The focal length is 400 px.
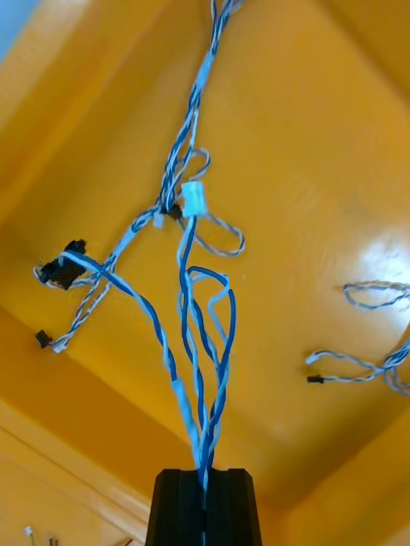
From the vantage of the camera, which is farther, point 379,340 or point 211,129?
point 379,340

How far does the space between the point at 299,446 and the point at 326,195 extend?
0.186m

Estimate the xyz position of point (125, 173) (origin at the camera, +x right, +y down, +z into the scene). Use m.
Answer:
(-0.048, -0.060, 0.242)

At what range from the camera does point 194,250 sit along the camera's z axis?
0.254m

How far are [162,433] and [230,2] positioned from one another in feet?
0.902

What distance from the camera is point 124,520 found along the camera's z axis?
9.17 inches

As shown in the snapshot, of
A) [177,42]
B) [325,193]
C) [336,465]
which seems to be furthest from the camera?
[336,465]

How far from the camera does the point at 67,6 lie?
16.6 cm

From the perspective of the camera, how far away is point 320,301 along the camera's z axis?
265mm

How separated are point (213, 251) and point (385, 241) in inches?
4.36

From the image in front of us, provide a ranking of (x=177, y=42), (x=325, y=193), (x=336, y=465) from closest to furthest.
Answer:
(x=177, y=42) < (x=325, y=193) < (x=336, y=465)

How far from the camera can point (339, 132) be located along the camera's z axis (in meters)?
0.238

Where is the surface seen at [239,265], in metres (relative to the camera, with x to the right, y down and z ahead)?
(0.022, -0.005, 0.258)

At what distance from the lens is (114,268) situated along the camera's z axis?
256 millimetres

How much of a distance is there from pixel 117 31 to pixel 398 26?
14.4 centimetres

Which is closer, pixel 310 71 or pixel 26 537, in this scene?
pixel 310 71

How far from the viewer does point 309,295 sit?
263 millimetres

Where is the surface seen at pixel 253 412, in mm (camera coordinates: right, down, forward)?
(36, 102, 287)

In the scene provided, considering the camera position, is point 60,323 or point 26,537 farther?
point 26,537

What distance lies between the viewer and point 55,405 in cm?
23.5

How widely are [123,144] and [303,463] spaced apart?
0.264 m

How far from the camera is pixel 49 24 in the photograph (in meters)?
0.167
